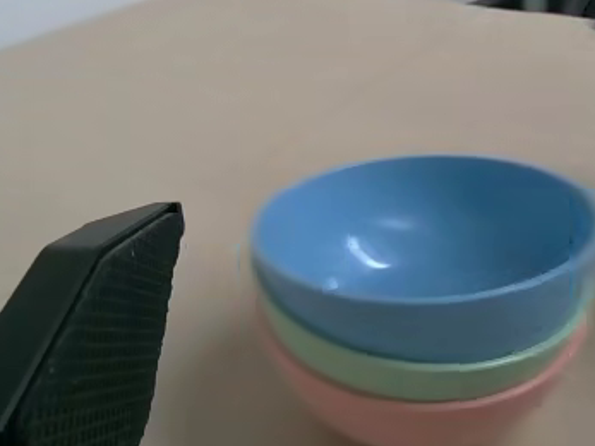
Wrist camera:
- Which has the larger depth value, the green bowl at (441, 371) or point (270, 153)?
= point (270, 153)
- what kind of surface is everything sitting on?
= A plain, light tan tabletop-like surface.
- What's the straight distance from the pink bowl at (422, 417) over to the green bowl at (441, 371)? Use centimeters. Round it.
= 2
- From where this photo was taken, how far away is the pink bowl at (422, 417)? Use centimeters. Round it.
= 22
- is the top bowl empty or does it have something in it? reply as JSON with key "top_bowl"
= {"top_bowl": "empty"}
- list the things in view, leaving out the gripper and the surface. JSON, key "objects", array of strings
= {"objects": ["blue bowl", "green bowl", "pink bowl"]}
